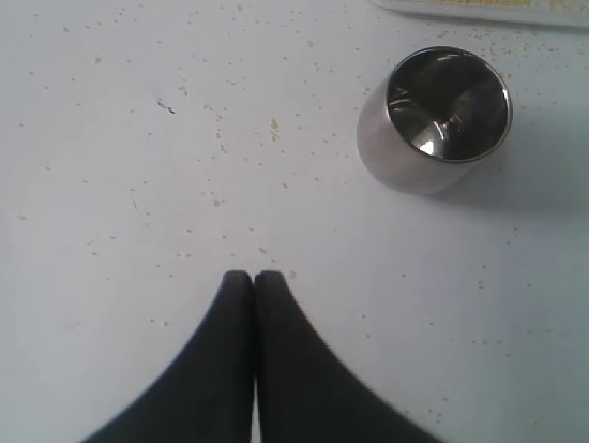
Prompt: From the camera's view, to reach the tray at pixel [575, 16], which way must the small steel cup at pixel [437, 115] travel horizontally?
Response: Right.

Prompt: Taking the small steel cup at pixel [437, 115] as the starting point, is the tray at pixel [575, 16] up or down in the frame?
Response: Up.

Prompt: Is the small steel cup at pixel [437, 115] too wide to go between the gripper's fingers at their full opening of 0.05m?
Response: Yes.

